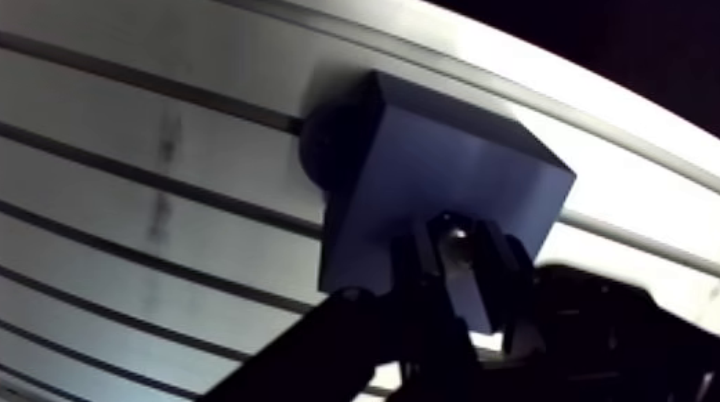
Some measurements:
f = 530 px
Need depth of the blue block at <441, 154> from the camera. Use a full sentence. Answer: The distance between the lens and the blue block at <441, 154> is 17.5 cm.
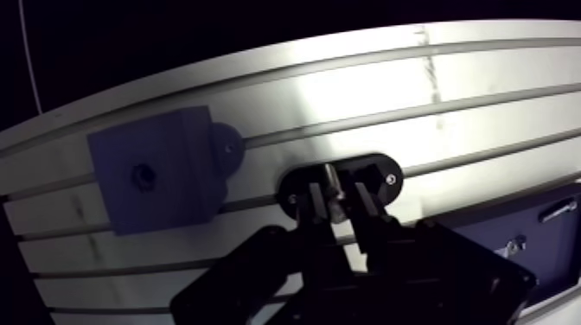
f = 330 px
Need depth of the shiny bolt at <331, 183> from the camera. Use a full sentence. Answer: The distance between the lens and the shiny bolt at <331, 183> is 18.6 cm.
